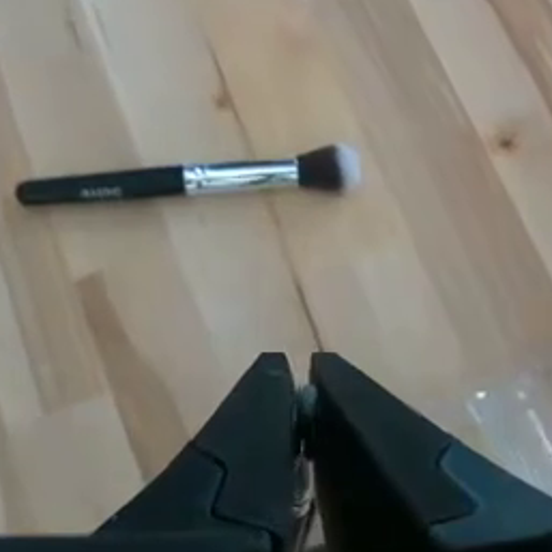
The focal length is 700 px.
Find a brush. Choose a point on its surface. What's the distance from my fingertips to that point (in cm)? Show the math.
Where the fingertips would meet: at (313, 390), depth: about 10.9 cm
Brush: at (323, 170), depth: about 28.1 cm
Forward = object depth - fingertip depth = 28.1 - 10.9 = 17.2 cm
Right of the fingertips: about 2.0 cm
Down from the fingertips: about -5.8 cm
Straight-line distance = sqrt(forward^2 + right^2 + down^2) = sqrt(17.2^2 + 2.0^2 + (-5.8)^2) = 18.3 cm
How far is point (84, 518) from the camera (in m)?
0.268
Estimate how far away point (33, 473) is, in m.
0.272
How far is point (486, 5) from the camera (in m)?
0.303
